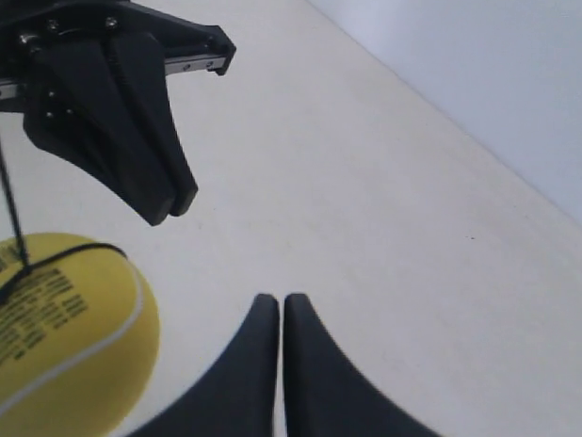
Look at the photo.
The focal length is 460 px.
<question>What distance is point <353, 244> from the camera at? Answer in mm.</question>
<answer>411</answer>
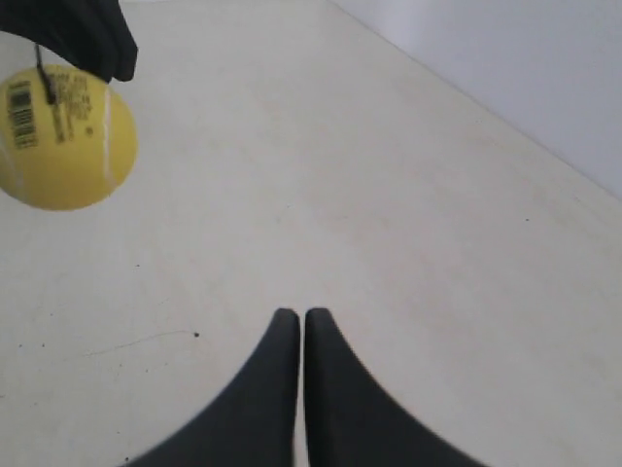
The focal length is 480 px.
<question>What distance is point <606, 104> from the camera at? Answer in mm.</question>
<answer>522</answer>
